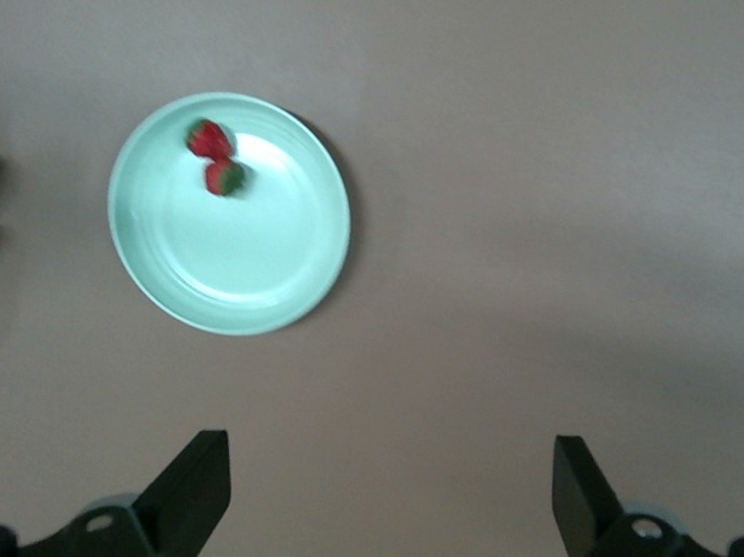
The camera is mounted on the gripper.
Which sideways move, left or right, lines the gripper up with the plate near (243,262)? left
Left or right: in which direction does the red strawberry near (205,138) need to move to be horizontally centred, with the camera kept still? right
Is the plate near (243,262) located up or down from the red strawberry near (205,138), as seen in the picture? down
